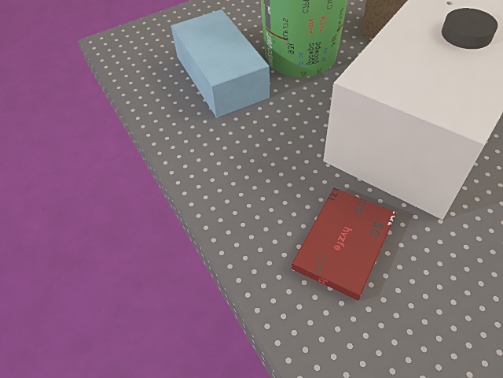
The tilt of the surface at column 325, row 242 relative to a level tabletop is 0 deg.
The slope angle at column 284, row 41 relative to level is 88 deg.
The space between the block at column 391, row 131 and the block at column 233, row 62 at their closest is 7.4 cm.
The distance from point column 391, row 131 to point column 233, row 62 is 14.7 cm.
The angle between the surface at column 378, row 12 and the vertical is 0 deg.
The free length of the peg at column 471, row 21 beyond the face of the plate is 0.9 cm.
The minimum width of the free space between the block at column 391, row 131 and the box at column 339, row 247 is 1.8 cm.
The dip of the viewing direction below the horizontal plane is 53 deg.
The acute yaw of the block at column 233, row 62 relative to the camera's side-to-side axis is 64 deg.
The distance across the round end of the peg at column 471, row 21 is 3.3 cm.
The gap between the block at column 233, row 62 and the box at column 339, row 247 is 11.2 cm.
